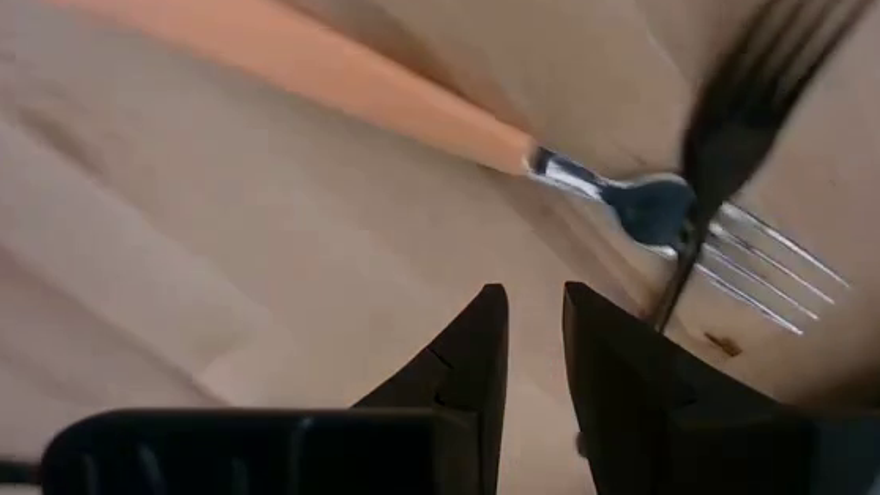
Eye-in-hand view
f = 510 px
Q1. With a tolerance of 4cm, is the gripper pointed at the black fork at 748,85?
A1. no

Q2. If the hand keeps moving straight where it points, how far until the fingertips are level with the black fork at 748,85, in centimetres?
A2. 3.3cm

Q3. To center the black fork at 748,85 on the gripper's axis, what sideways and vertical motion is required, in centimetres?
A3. right: 5.3cm / up: 4.1cm

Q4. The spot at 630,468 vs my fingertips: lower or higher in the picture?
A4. lower

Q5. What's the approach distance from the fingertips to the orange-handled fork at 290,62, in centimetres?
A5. 2.4cm

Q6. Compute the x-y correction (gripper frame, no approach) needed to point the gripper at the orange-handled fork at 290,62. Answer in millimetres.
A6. left: 56mm / up: 47mm

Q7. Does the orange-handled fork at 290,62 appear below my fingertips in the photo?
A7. no

